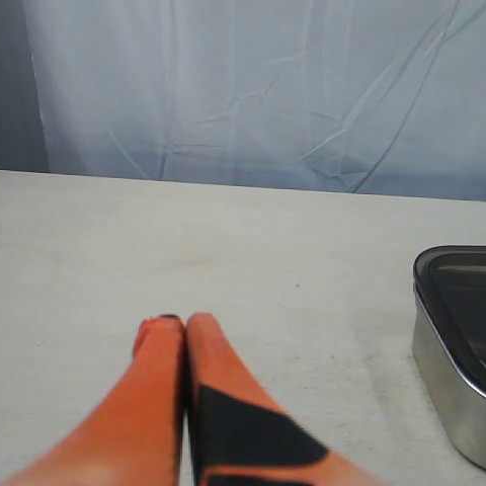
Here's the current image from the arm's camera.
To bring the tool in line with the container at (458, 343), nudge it right.
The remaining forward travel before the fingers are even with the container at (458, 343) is 17.2cm.
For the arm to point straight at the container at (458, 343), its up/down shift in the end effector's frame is 11.4cm down.
